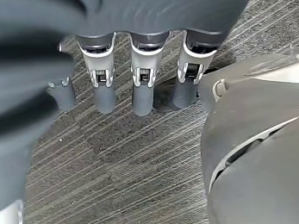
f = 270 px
1. quick check: pixel column 219, row 181 or pixel column 262, row 5 closer to cam? Tell me briefly.
Pretty sure it's pixel column 219, row 181.
2. How far would I have to move to get from pixel column 272, row 16 to pixel column 262, row 5 in a straight line? Tell me briefly.
About 2.6 cm.
3. What's the distance from my viewpoint to pixel column 292, row 15? Tell me briefly.
52.6 cm or so.
4. What's the depth of pixel column 272, row 16 in this frame? Tell me briefly.
Maybe 53.1 cm.
5. How far would I have to move to get from pixel column 90, row 166 to pixel column 219, row 181 in a straight line? Tell me briefly.
Around 50.8 cm, point to point.
6. Quick one: depth of pixel column 7, row 184? Tell me briefly.
Pixel column 7, row 184 sits about 5.7 cm away.
7. For this image, determine the depth of pixel column 90, row 166. Tell me briefly.
Maybe 63.9 cm.
8. How far apart, point to point, are pixel column 7, row 184 and pixel column 292, row 15? Tell me briefly.
Close to 57.3 cm.
